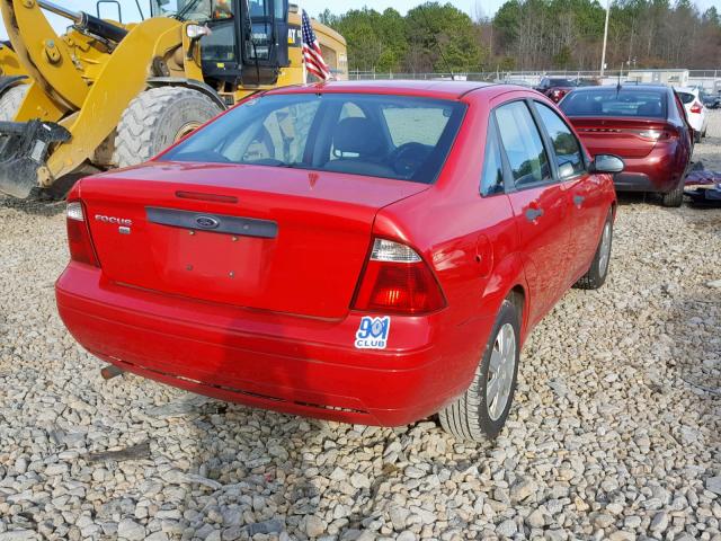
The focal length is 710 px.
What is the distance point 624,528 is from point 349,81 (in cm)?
256

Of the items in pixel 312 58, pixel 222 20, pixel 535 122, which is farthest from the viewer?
pixel 312 58

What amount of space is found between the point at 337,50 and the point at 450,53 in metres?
59.1

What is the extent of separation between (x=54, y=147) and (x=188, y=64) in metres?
2.15

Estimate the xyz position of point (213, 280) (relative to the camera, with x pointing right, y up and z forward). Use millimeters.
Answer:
(-566, -37, 2744)

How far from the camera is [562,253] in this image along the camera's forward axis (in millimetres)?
4094

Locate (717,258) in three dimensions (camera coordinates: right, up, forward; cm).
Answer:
(336, 11, 672)

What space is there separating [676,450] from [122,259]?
265cm

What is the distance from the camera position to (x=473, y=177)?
302 cm

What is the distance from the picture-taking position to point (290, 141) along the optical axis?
3.45 meters

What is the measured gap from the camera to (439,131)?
319 cm

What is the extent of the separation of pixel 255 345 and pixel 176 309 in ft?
1.29

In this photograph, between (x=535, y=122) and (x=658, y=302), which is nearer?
(x=535, y=122)

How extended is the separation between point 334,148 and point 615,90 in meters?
7.80

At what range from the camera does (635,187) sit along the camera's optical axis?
28.3 ft

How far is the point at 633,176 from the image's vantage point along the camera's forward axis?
28.1 feet

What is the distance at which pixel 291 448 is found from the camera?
10.8ft

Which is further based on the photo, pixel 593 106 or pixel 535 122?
pixel 593 106

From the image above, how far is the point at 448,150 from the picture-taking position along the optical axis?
3.04 m

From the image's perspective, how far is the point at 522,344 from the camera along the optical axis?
3.55 m

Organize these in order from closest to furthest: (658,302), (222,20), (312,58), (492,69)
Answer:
(658,302) < (222,20) < (312,58) < (492,69)

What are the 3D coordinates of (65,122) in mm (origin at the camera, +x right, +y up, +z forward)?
(-3114, 1566, 7539)
